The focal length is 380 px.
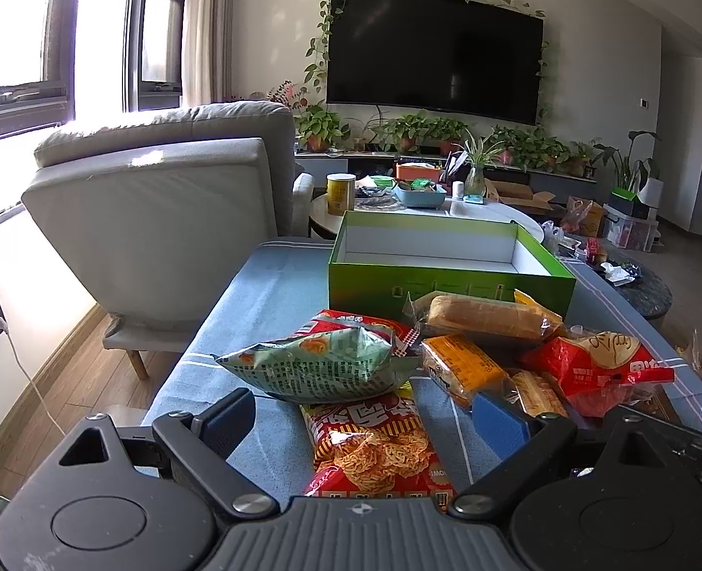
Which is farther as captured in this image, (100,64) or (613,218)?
(613,218)

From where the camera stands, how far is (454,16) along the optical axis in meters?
2.088

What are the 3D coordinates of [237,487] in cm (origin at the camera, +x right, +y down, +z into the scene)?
(-2.3, 3.9, 6.4)

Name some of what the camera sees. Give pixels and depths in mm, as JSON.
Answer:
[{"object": "blue-clothed table", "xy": [271, 291], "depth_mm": 461}, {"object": "empty green box", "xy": [448, 281], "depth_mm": 372}]

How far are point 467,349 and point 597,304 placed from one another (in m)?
0.284

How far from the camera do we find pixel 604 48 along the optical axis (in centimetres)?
214.1

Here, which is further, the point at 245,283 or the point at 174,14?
the point at 174,14

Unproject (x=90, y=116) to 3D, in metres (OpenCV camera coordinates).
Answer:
(-1.112, -0.737, 1.214)

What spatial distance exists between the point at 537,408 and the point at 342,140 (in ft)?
8.005

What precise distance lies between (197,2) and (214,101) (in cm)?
69.9

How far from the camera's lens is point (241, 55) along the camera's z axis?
2.219m

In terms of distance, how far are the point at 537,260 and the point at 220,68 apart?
237.8cm

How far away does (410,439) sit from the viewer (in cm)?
21.4

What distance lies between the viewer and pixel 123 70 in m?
1.380

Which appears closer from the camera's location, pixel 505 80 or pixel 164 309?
pixel 164 309

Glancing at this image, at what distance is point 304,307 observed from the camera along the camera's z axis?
0.429 m

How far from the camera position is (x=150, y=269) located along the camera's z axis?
0.735 m

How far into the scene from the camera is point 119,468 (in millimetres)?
61
